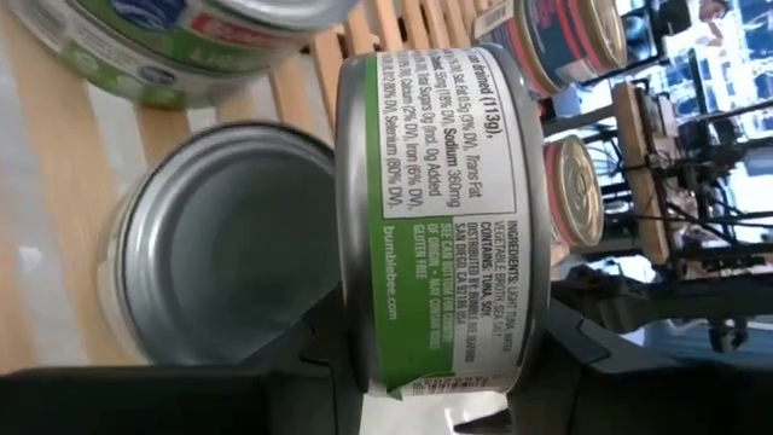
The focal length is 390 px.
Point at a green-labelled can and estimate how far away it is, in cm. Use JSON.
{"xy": [441, 218], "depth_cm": 6.4}
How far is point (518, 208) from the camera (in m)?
0.07
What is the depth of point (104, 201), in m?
0.12
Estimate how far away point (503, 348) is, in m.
0.07
